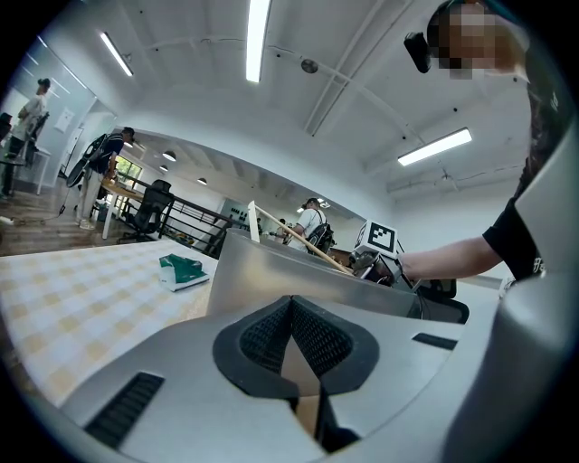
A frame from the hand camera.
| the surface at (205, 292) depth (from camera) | 400 mm. |
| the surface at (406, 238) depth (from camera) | 2973 mm. |
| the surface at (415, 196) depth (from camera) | 3027 mm. |
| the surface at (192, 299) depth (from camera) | 330 mm. |
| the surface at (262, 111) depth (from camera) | 2745 mm. |
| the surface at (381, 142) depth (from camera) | 2426 mm. |
